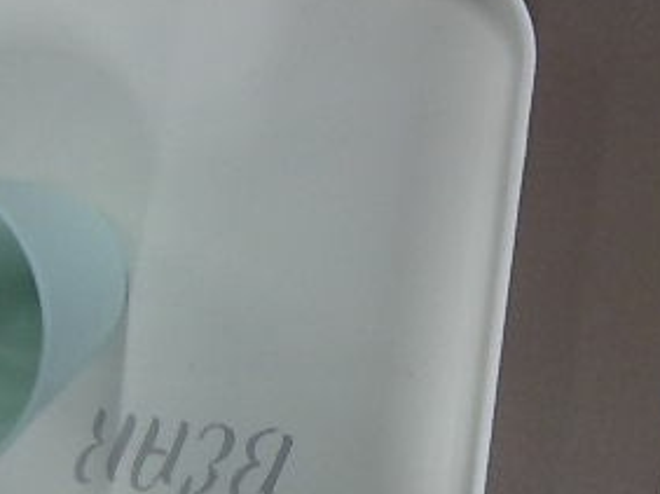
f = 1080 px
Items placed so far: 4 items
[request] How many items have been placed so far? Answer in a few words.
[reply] 4 items
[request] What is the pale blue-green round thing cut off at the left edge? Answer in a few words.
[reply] It looks like a cup
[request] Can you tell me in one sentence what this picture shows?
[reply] A white tray with rounded corners and grey upside-down lettering lies on a brown surface, with part of a pale blue-green cup at the left edge.
[request] Measure the tray at (319, 221) to pixel (90, 464), straight line. (Unit: centimetres)
[reply] 10.3 centimetres
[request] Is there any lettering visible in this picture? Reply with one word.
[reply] Yes
[request] Tell me the distance from the camera to pixel (462, 188). (Unit: centimetres)
[reply] 31.3 centimetres
[request] Does the gap between the lens and the tray at (319, 221) exceed 20 centimetres?
[reply] yes
